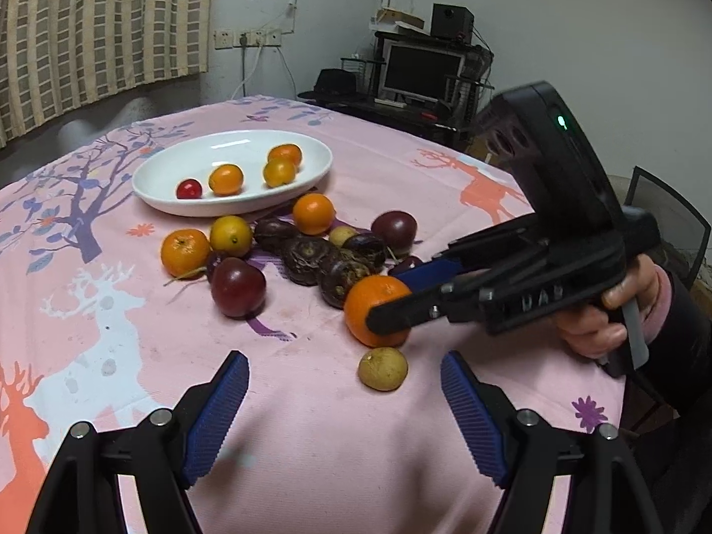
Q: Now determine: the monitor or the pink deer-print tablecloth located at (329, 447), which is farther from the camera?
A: The monitor, by depth.
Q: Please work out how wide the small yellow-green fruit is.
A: Maybe 2.8 centimetres.
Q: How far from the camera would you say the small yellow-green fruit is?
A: Its depth is about 16.2 centimetres.
